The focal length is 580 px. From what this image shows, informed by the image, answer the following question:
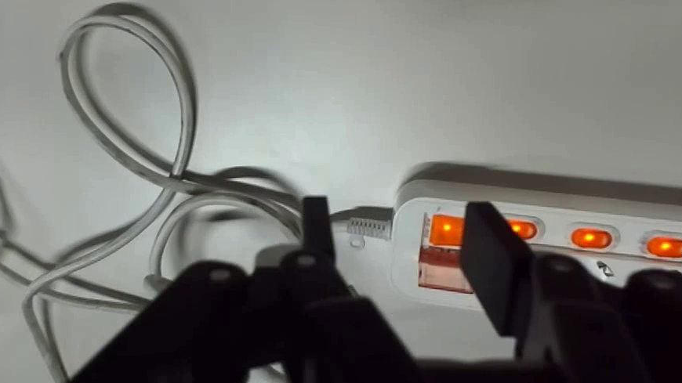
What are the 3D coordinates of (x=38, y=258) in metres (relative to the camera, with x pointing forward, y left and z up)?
(0.462, 0.251, -0.056)

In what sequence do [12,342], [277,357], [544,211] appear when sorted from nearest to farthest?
1. [277,357]
2. [544,211]
3. [12,342]

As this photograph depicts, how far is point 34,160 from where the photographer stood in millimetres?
432

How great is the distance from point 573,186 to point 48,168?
1.253 feet

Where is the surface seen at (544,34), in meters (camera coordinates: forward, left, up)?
(0.358, -0.123, 0.096)

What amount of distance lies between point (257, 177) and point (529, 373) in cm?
32.9

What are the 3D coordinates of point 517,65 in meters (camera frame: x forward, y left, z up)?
(0.366, -0.109, 0.079)

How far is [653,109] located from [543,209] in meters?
0.093

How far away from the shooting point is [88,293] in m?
0.467

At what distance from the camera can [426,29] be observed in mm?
365

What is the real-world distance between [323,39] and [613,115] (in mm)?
187

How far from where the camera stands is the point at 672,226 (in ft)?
1.149

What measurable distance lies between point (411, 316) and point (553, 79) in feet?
0.635

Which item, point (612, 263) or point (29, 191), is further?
point (29, 191)

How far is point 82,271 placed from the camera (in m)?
0.460

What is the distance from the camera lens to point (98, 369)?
8.9 centimetres

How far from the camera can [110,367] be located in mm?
90

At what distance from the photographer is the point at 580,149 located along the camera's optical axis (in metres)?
0.379

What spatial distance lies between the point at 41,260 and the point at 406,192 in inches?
12.16

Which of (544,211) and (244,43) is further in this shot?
(244,43)

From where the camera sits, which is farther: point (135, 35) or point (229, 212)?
point (229, 212)

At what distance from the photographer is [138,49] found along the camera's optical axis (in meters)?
0.390

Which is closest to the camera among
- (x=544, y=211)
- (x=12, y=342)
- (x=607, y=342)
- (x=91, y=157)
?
(x=607, y=342)
